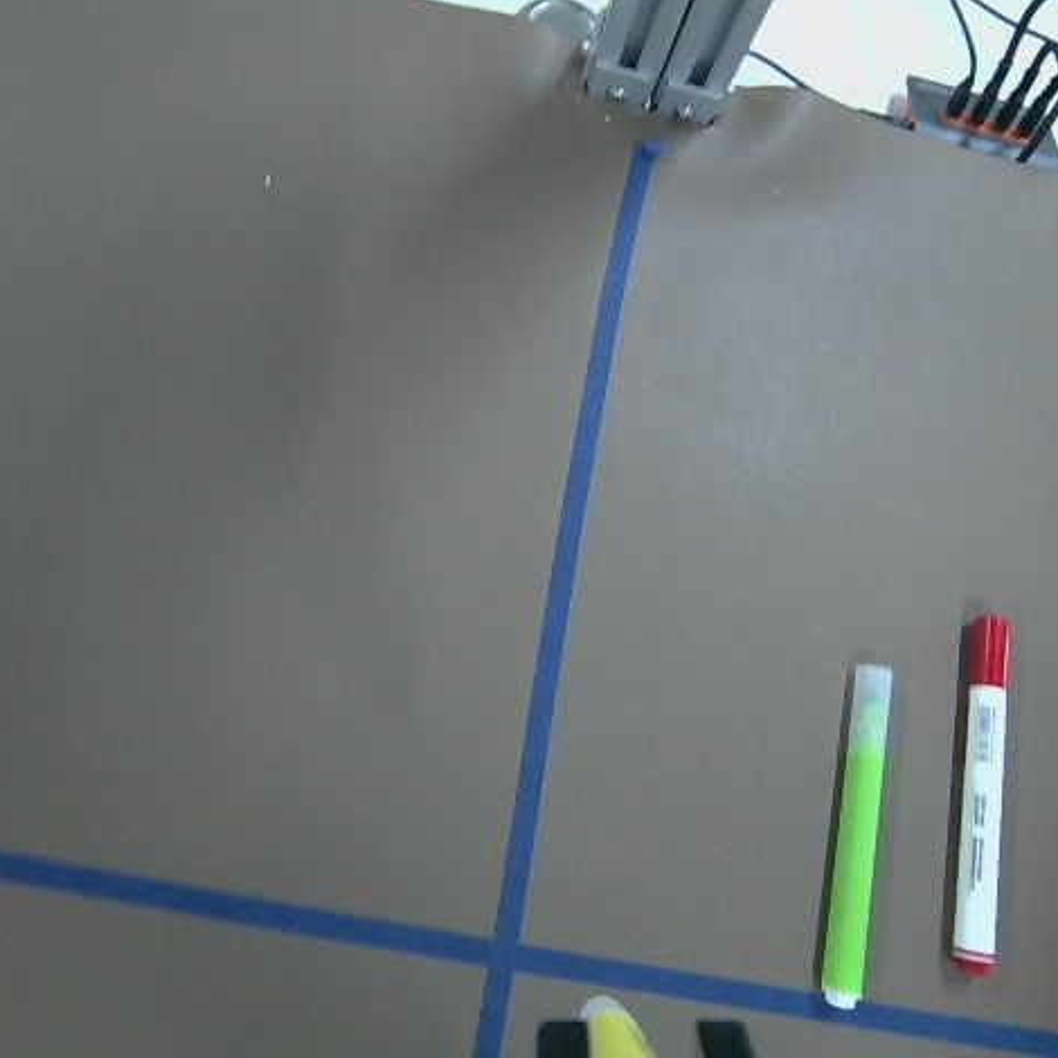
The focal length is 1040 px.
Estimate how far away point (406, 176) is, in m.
0.473
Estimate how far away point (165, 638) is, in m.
0.411
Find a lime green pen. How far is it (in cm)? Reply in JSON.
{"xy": [849, 917], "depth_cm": 41.6}
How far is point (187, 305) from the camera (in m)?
0.444
